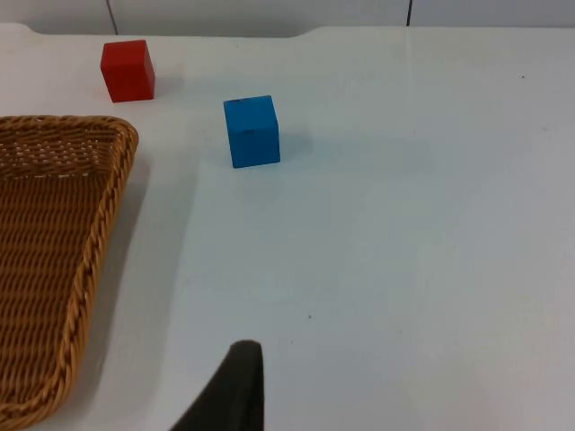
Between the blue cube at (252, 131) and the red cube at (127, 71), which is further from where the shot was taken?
the red cube
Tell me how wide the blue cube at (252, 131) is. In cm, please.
approximately 5.0 cm
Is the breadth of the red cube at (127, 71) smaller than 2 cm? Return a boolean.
false
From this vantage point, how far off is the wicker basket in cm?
approximately 47.2 cm
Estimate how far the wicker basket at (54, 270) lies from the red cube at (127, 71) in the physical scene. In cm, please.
approximately 25.7 cm
